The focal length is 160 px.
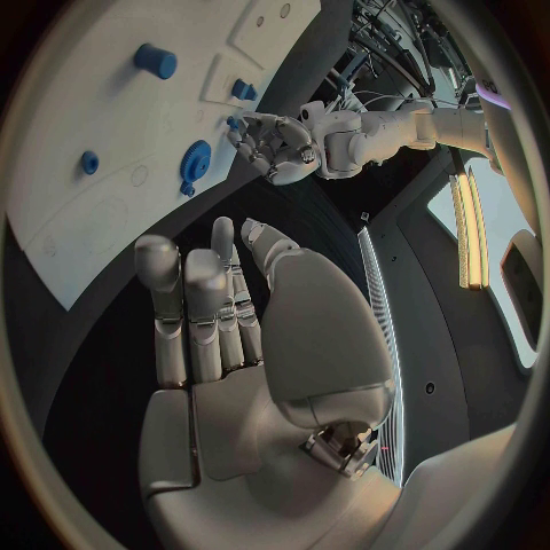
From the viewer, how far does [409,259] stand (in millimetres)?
1501

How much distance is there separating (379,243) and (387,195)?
0.82m

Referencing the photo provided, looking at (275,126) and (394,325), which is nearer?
(275,126)

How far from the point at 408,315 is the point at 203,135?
2.03m

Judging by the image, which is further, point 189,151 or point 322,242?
point 322,242

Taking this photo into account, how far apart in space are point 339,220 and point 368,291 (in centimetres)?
97.7

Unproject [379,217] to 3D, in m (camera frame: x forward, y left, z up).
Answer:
(2.279, -1.946, 0.821)

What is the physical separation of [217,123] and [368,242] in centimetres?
279.7

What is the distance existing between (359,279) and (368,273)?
35.3cm

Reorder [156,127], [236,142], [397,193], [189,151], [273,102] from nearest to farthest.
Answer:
1. [156,127]
2. [189,151]
3. [236,142]
4. [273,102]
5. [397,193]

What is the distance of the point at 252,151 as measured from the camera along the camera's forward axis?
0.758ft

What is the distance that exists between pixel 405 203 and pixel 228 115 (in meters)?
2.87

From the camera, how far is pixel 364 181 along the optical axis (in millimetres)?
2150

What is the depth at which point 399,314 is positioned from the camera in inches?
54.84

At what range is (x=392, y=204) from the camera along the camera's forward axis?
2083mm

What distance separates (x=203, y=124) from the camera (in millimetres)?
168

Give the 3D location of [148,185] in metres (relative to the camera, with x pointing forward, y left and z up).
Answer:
(0.148, 0.156, 0.092)

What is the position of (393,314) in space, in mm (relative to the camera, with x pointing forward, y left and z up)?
(1462, -1452, -379)

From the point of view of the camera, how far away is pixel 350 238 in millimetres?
2252

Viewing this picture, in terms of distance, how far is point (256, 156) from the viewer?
0.23m

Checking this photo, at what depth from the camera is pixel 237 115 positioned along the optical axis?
218 mm

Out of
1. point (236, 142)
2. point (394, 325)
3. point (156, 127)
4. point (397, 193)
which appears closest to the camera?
point (156, 127)

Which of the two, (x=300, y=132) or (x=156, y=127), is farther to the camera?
(x=300, y=132)
